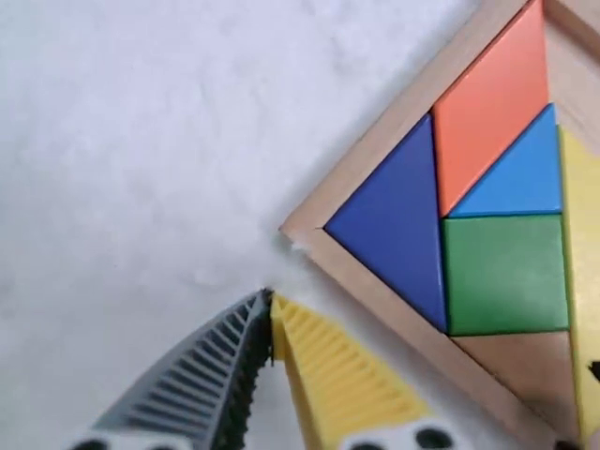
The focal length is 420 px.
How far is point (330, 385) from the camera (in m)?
0.09
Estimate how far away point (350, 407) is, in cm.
8.6
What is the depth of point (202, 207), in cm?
14.1
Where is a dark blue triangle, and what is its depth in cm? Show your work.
Location: (394, 226)
Edge pixels: (326, 231), (439, 222)
Size in the image = √((439 − 326)² + (231 − 222)²) = 113 px
Real size ≈ 3.6 cm
Depth = focal length × real size / size in the image = 420 × 3.6 / 113 = 13.4 cm
